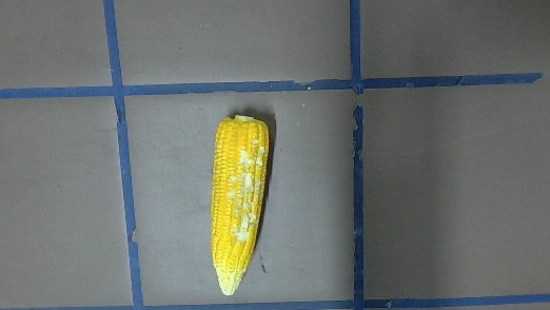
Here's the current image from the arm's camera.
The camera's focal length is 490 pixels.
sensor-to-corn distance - 46.0 cm
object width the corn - 4.7 cm
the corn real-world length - 18.4 cm
